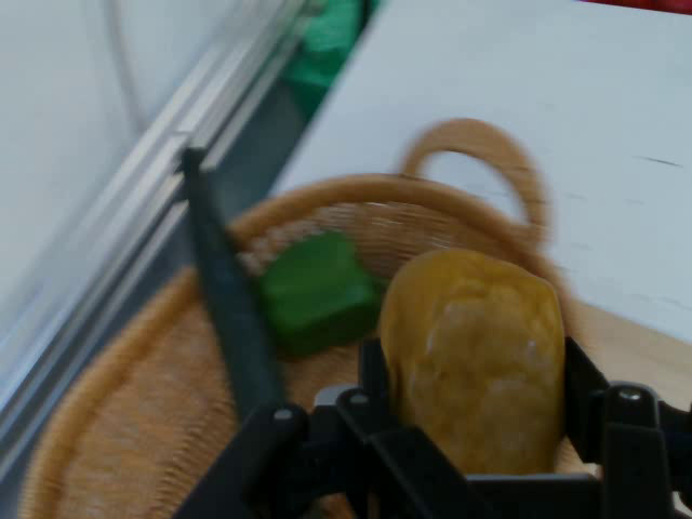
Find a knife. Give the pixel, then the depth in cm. There isn't a knife in this view.
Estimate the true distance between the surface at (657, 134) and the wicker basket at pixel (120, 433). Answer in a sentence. The estimated distance from the wicker basket at pixel (120, 433) to the surface at (657, 134) is 45.9 centimeters.
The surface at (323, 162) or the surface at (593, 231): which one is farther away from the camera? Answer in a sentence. When the surface at (323, 162) and the surface at (593, 231) are compared by camera distance, the farther is the surface at (323, 162).
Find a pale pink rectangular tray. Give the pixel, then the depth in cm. I don't see the pale pink rectangular tray anywhere in the frame.
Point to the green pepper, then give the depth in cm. (314, 295), 42.1 centimeters
